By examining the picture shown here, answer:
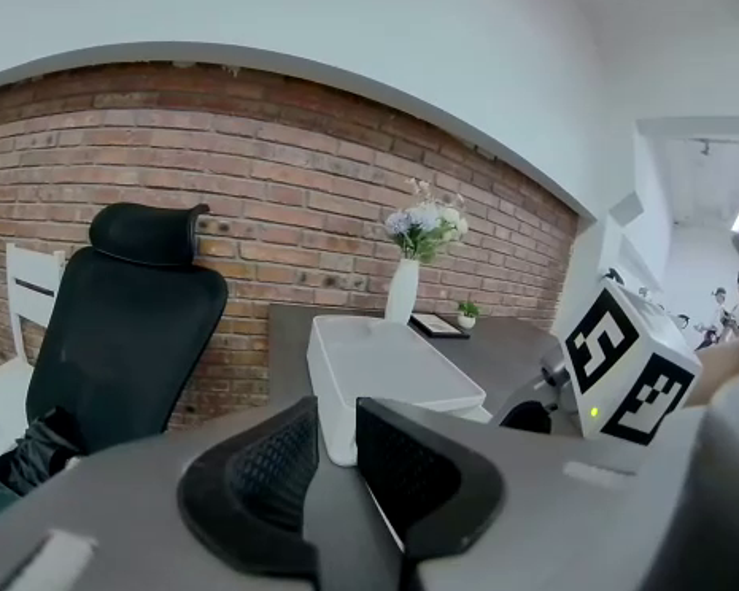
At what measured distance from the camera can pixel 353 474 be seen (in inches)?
9.29

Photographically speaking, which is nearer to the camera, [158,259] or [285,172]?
[158,259]

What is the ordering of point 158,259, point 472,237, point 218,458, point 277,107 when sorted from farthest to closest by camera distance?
point 472,237 → point 277,107 → point 158,259 → point 218,458

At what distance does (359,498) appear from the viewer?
20.9 cm

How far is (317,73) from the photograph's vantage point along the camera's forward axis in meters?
0.48

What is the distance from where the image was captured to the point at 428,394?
28.3 cm

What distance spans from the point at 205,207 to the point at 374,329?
44.9 cm

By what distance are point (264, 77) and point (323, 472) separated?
2.920 ft

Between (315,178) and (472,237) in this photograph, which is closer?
(315,178)

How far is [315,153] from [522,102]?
0.82 meters

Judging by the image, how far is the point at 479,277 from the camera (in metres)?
1.01

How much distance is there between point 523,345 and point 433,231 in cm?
56.3

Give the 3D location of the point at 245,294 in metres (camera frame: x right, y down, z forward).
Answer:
(-0.368, 0.000, 0.655)

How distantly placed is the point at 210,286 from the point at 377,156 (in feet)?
2.02

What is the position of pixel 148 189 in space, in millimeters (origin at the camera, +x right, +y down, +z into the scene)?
(-596, -290, 458)

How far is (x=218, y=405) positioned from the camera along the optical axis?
0.71m

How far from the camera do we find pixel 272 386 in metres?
0.35

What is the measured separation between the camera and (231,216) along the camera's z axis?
578mm

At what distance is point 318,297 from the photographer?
75.0 centimetres

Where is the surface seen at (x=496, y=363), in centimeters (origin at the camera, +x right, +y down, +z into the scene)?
(34.8, 18.4, 61.9)

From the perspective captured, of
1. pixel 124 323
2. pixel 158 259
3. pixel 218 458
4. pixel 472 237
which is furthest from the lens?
pixel 472 237

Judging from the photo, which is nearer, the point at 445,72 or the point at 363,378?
the point at 363,378

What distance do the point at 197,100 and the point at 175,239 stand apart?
0.44 m
